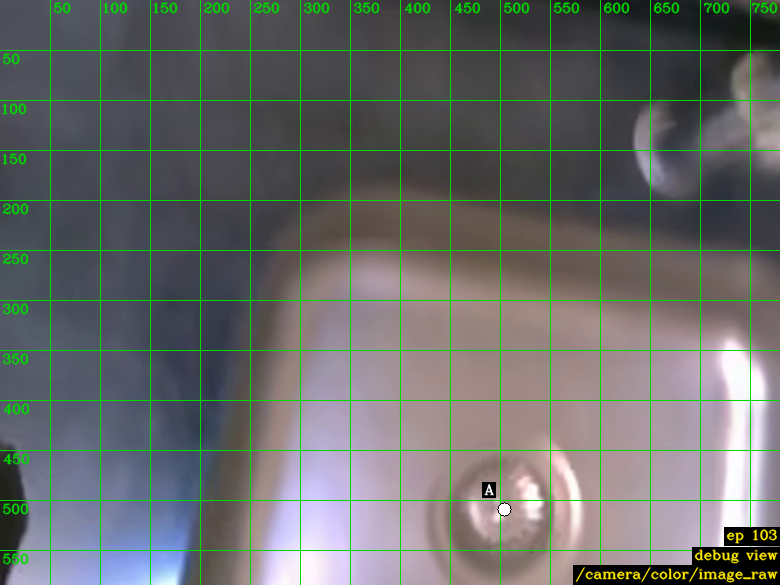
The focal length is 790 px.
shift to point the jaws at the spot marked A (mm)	right 49; down 256
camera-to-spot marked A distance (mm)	416
